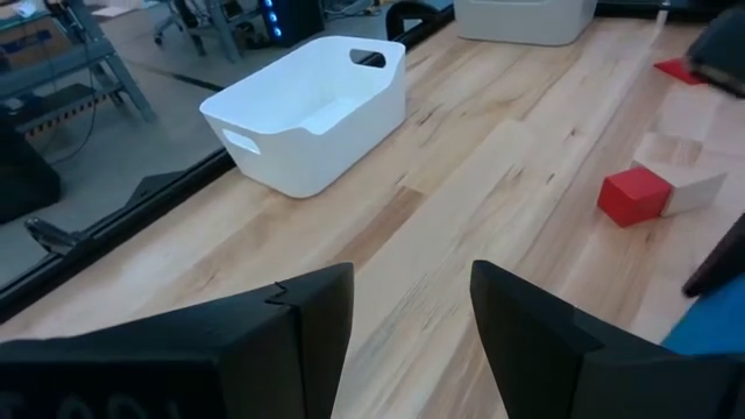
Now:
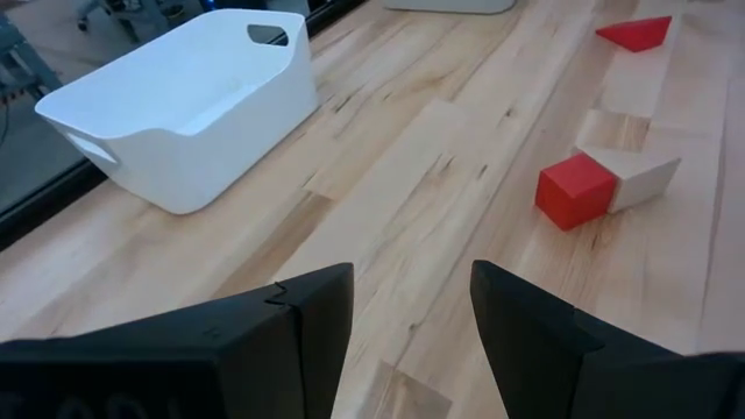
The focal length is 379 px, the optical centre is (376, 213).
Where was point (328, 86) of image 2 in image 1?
[412, 103]
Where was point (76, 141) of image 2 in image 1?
[227, 135]
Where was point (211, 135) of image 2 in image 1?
[330, 137]
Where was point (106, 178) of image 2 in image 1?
[234, 166]
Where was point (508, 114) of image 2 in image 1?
[572, 133]
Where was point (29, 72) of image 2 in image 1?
[115, 80]
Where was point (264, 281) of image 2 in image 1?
[373, 251]
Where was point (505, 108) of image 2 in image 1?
[570, 129]
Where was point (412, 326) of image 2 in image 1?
hidden
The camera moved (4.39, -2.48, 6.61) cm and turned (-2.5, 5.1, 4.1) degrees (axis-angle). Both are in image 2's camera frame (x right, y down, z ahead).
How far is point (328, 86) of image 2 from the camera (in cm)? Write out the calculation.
Match in image 1: (412, 103)
Lens distortion: small
Without the rotation = (412, 103) rotated by (2.5, -5.1, -4.1) degrees = (370, 84)
Disparity in x = 370 − 328 = 42 px
Pixels from centre = 370 − 376 = -6 px
Depth = (focal length × move right − pixels from centre × move ahead) ÷ disparity = (379 × 4.39 − (-6) × 6.61) ÷ 42 = (1663.81 − (-39.66)) ÷ 42 = 1703.47 ÷ 42 = 40.6 cm
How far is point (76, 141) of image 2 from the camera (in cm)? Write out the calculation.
Match in image 1: (227, 135)
Lens distortion: small
Without the rotation = (227, 135) rotated by (2.5, -5.1, -4.1) degrees = (179, 127)
Disparity in x = 179 − 76 = 103 px
Pixels from centre = 179 − 376 = -197 px
Depth = (focal length × move right − pixels from centre × move ahead) ÷ disparity = (379 × 4.39 − (-197) × 6.61) ÷ 103 = (1663.81 − (-1302.17)) ÷ 103 = 2965.98 ÷ 103 = 28.8 cm
